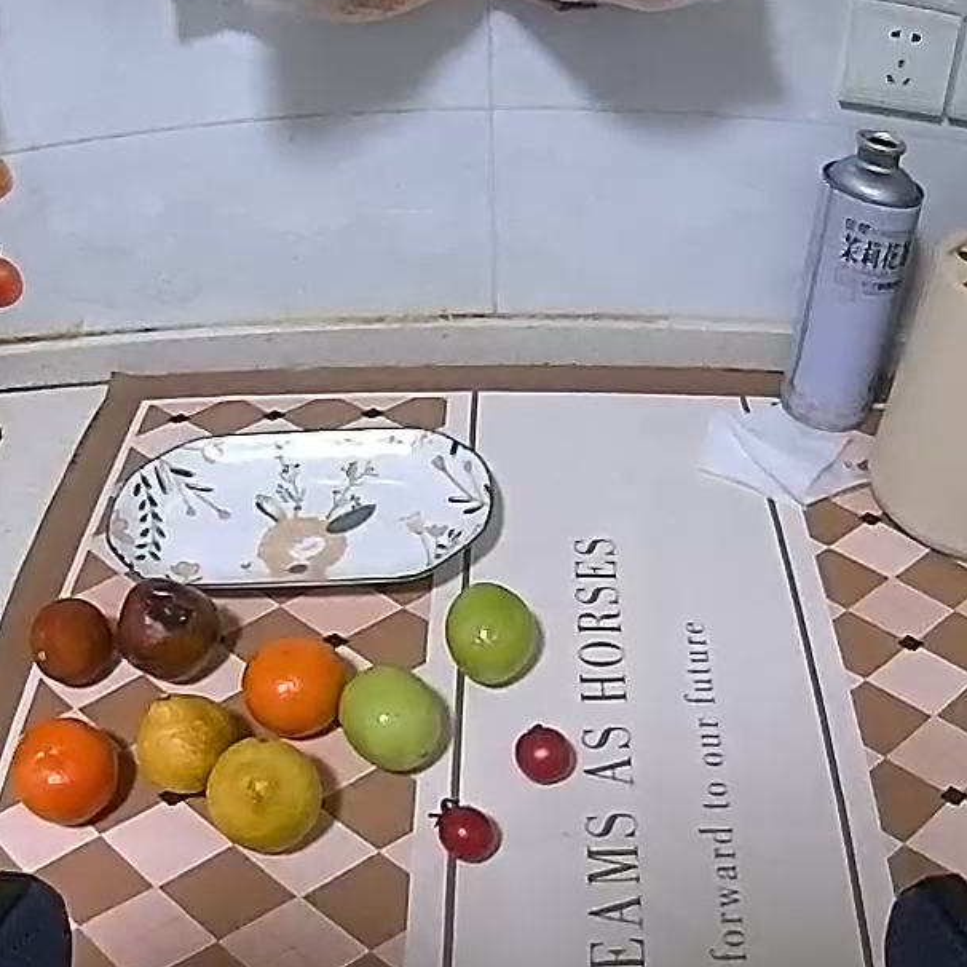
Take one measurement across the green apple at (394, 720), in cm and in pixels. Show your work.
True span: about 6.5 cm
Edge pixels: (352, 678), (433, 759)
Span in pixels = sqrt((433 - 352)^2 + (759 - 678)^2) = 115 px
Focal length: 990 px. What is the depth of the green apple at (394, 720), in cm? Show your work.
Distance from the camera = focal length * true span / span in pixels = 990 * 6.5 / 115 = 56.0 cm
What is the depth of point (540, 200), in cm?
72.9
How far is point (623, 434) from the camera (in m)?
0.771
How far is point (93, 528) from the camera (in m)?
0.714
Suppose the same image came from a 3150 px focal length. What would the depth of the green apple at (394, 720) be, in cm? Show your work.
Distance from the camera = focal length * true span / span in pixels = 3150 * 6.5 / 115 = 178.0 cm
